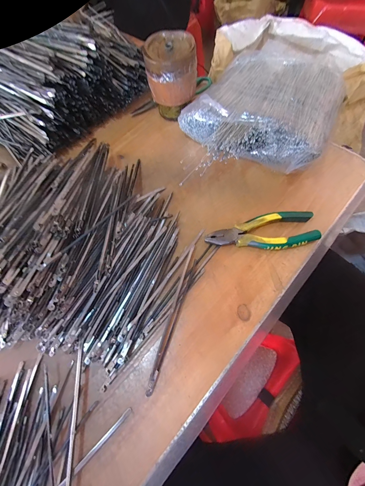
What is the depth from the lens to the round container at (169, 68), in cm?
37.2
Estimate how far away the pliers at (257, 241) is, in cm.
31.0
